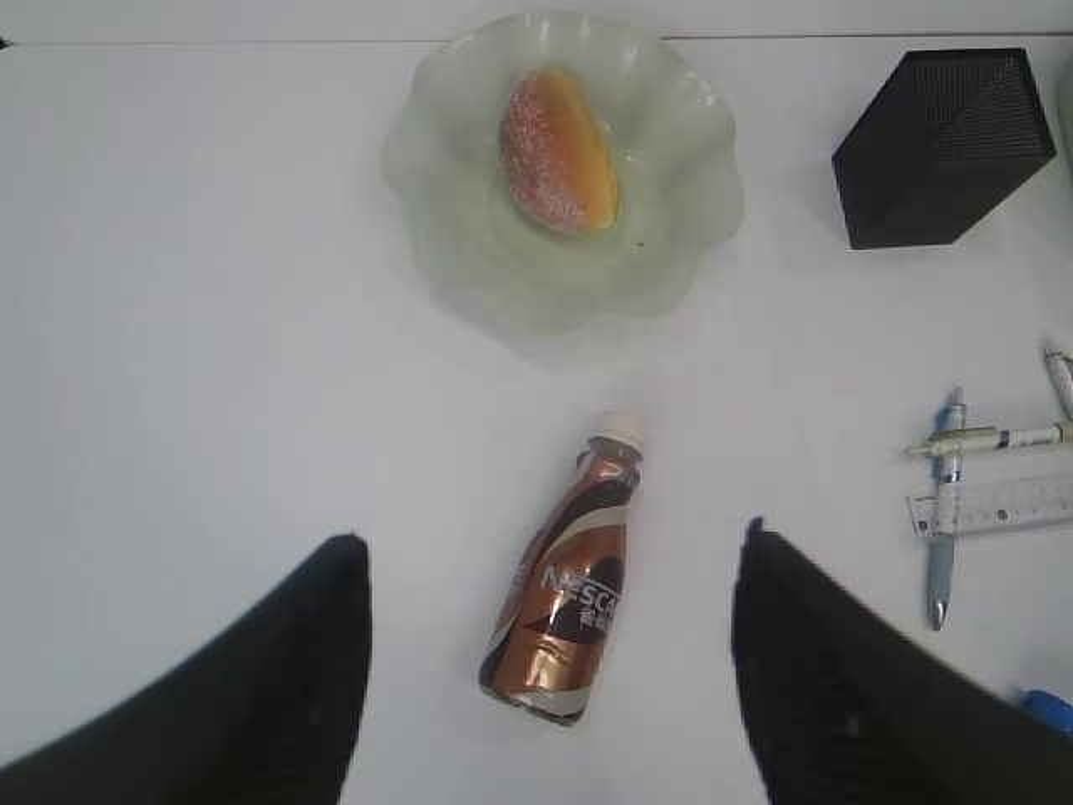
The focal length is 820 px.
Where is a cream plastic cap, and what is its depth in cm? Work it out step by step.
Pixel: (616, 426)
Edges: (598, 420), (642, 436)
Apparent size = √((642 − 598)² + (436 − 420)²) = 47 px
Actual size ≈ 2.6 cm
Depth = focal length × actual size ÷ apparent size = 820 × 2.6 ÷ 47 = 45.4 cm
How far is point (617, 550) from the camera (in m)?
0.439
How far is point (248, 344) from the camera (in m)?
0.508
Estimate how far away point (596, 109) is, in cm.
55.6
